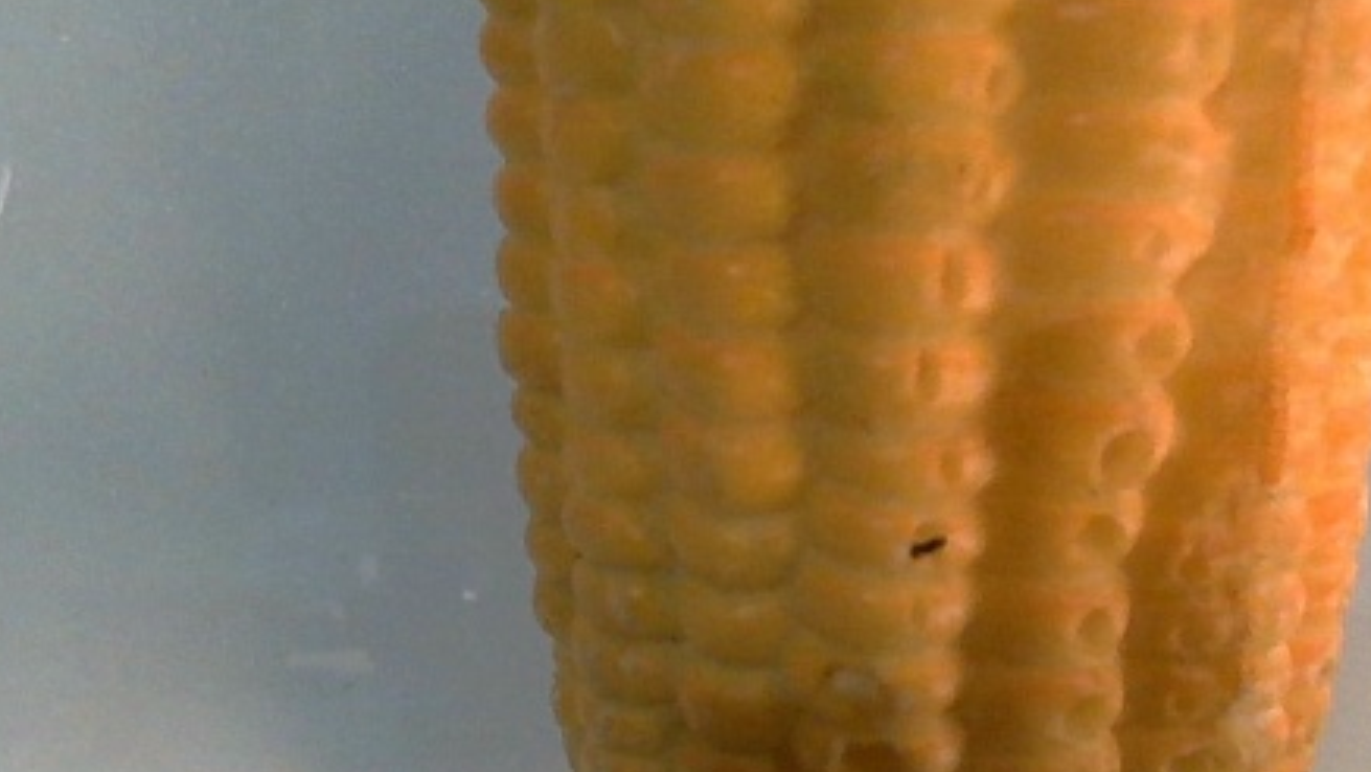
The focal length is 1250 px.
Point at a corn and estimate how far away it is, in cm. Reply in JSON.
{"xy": [961, 108], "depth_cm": 5.2}
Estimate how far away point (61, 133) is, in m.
0.099
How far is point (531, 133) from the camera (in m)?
0.062
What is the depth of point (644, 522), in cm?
6.3
